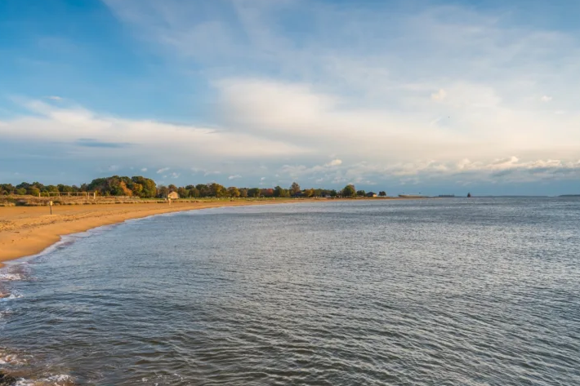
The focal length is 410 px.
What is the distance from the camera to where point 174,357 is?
11958mm

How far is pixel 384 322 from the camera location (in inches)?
619

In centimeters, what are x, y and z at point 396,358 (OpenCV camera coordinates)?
(313, 497, 1244)

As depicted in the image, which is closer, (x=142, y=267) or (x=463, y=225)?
(x=142, y=267)

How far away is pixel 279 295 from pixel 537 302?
11.6m

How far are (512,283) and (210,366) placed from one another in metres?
18.8

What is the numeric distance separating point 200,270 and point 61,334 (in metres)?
12.3

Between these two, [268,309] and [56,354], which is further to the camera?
[268,309]

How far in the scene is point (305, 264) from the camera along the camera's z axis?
94.4 feet

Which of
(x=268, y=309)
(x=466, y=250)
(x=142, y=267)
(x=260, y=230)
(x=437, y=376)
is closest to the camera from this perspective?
(x=437, y=376)

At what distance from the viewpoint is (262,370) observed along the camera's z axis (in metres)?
11.3

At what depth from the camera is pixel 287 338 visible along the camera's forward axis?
13.8 meters

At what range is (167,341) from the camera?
1318 centimetres

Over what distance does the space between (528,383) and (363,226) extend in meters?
52.7

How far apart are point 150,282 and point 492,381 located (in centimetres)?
1661

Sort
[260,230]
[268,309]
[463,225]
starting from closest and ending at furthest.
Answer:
1. [268,309]
2. [260,230]
3. [463,225]

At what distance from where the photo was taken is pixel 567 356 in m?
13.2

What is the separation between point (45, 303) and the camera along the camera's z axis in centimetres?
1719

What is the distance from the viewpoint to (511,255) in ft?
113

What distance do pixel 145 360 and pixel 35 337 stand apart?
474cm

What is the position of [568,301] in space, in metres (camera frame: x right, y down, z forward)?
(12.52, 4.98, 19.75)

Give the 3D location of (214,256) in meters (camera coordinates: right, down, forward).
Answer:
(-5.97, 5.03, 31.57)

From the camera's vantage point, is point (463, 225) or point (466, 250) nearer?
point (466, 250)
